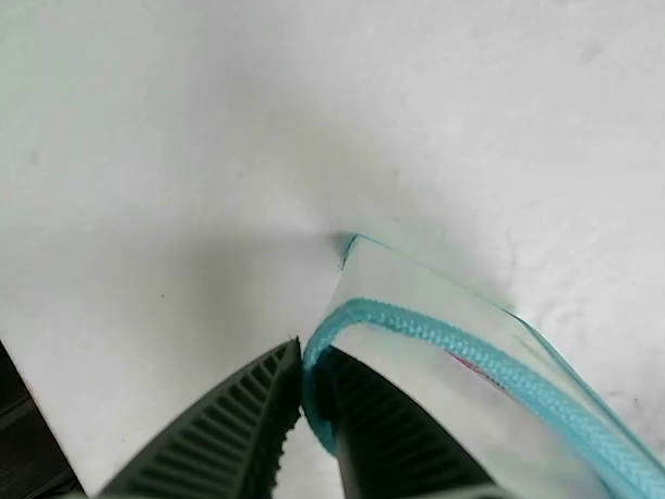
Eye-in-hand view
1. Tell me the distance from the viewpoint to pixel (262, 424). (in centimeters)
10.2 centimeters
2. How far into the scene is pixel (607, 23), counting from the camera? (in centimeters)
34.3 centimeters
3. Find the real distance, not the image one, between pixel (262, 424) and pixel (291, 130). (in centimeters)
24.5 centimeters
